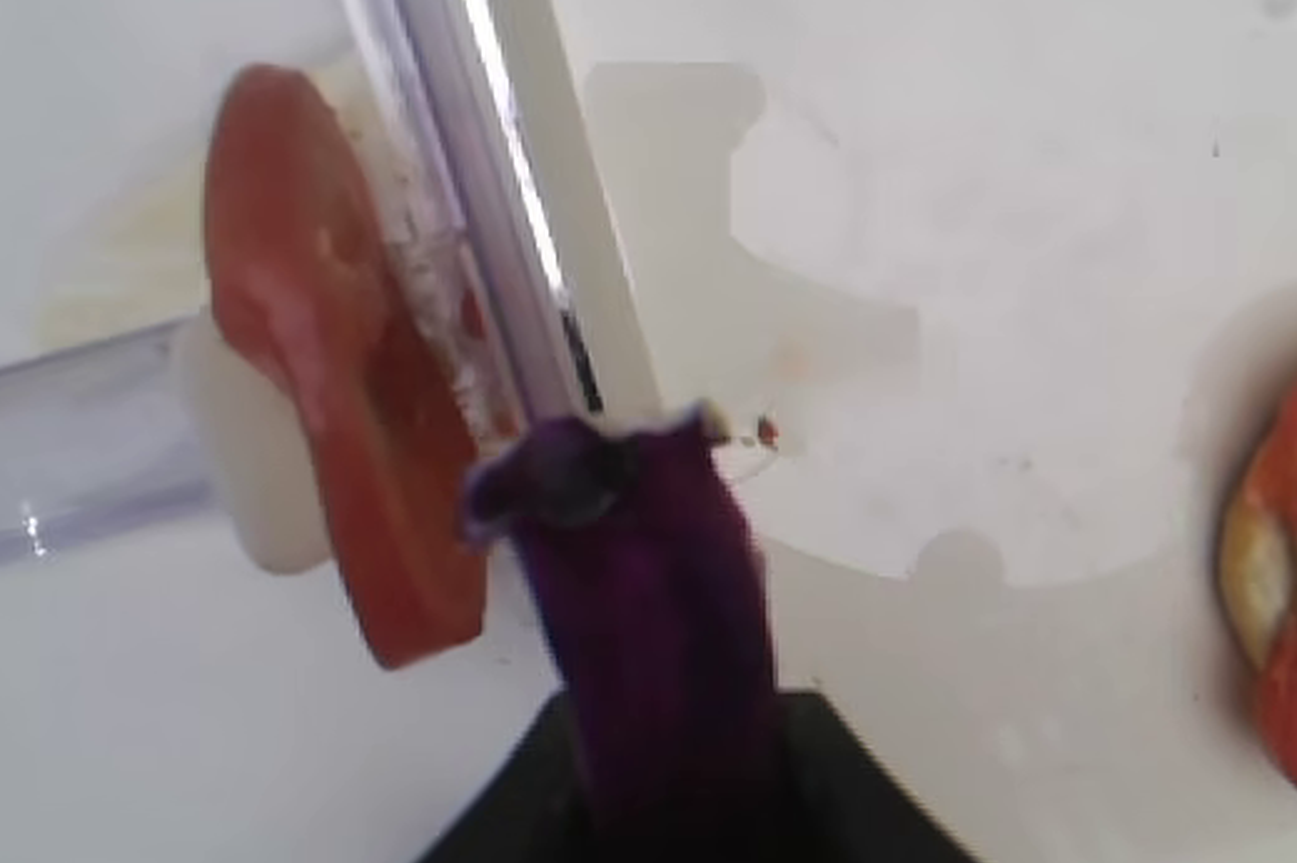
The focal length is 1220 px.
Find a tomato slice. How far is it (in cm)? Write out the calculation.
Location: (310, 305)
Edges: (227, 95), (452, 645)
Size in pixels = sqrt((452 - 227)**2 + (645 - 95)**2) = 594 px
True size ~ 8.3 cm
Distance = focal length * true size / size in pixels = 1220 * 8.3 / 594 = 17.0 cm
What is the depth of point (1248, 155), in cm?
21.1
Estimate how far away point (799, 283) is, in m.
0.216
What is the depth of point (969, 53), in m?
0.206
